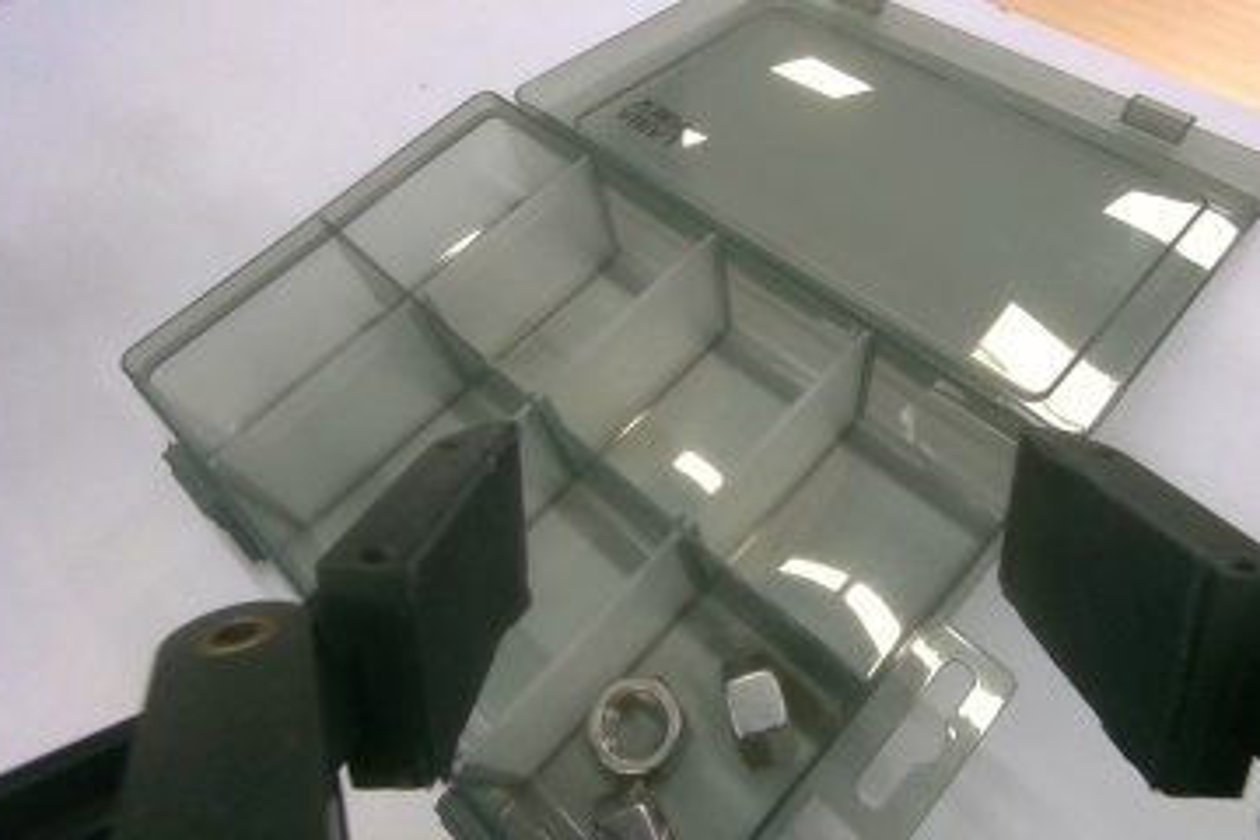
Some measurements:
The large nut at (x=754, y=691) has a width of 11 mm.
